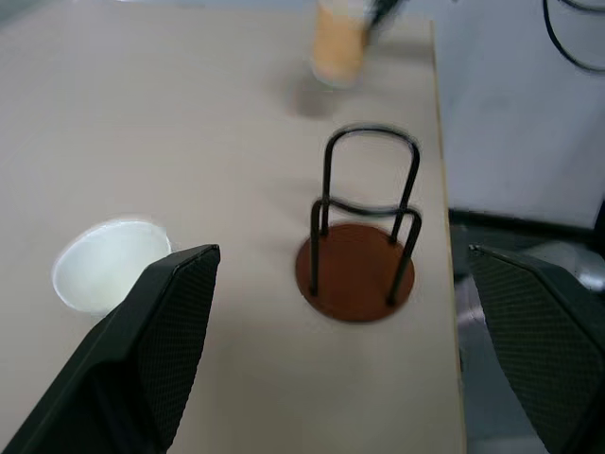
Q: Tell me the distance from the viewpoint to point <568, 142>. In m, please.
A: 0.888 m
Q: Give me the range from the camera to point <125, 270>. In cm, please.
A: 27.8 cm
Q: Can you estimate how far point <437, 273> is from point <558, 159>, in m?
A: 0.808 m
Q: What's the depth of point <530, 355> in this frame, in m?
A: 0.076 m
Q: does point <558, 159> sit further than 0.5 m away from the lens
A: yes
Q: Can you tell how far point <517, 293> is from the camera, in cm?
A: 8.1 cm
